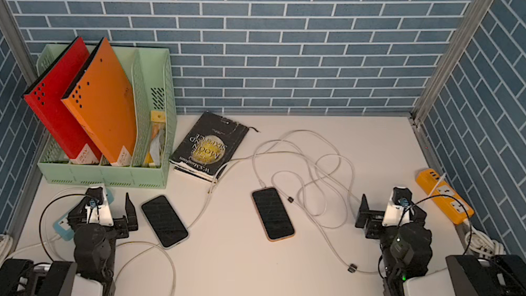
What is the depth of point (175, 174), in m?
1.086
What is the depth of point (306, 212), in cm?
100.7
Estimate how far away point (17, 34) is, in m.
1.030
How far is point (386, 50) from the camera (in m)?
1.092
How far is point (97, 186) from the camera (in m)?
0.782
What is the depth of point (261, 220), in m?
0.986
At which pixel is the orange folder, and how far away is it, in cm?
(106, 86), 98.4 cm
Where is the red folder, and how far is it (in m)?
(43, 98), 0.876 m
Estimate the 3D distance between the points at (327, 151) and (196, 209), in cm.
43.4
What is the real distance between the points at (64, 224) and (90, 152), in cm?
20.1
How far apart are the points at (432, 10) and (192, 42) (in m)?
0.635
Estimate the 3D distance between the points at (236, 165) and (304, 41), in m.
0.392
